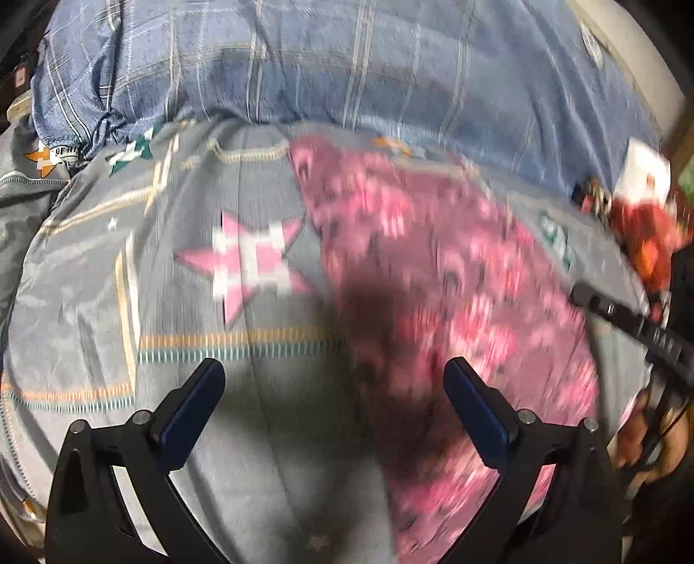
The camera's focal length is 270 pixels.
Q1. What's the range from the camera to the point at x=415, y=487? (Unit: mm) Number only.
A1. 105

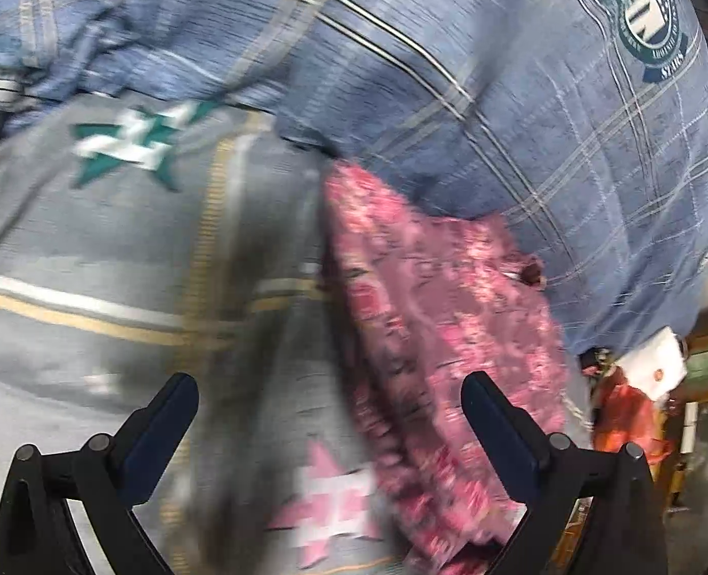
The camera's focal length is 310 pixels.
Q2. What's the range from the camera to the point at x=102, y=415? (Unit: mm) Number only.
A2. 106

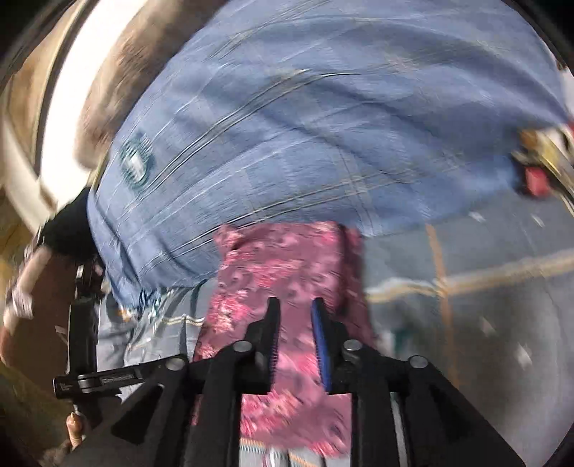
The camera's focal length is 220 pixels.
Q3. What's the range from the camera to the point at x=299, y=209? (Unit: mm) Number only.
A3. 314

